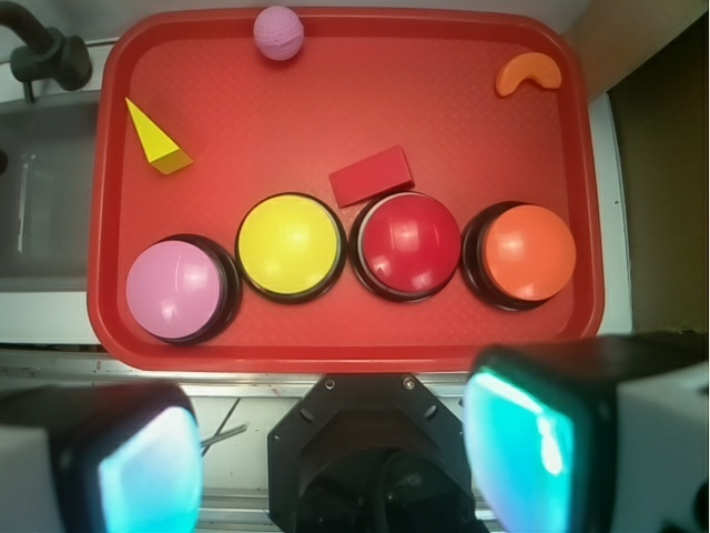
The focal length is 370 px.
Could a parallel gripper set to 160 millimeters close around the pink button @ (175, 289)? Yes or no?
Yes

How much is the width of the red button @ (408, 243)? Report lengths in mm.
79 millimeters

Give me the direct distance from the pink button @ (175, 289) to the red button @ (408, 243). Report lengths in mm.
167 millimeters

